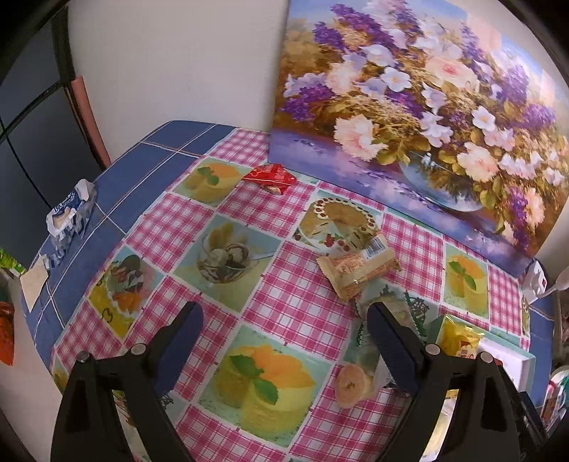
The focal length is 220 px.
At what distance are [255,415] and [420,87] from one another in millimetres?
465

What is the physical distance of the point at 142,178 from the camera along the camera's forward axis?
39.2 cm

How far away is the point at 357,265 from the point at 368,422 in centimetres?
19.0

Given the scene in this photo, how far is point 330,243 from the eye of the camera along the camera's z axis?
30.1 cm

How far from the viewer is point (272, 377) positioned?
206mm

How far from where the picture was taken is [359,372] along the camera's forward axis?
0.18 meters

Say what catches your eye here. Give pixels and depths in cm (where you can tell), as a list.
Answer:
- clear packet (384, 368)
- beige wafer pack (357, 272): 23.9 cm

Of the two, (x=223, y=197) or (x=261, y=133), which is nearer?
(x=223, y=197)

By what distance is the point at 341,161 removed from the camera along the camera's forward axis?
0.34 meters

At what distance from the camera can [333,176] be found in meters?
0.36

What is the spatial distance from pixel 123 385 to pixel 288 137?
15.35 inches

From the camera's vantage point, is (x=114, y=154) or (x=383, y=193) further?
(x=114, y=154)

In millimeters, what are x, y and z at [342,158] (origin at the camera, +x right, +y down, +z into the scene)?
(97, -141, 331)

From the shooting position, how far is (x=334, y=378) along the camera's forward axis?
20.4 cm

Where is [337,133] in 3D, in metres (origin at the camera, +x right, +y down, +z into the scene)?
(0.086, -0.177, 0.309)

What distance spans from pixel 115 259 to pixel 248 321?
0.25 m

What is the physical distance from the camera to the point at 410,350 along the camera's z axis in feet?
0.22

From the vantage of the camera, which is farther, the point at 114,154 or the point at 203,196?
the point at 114,154
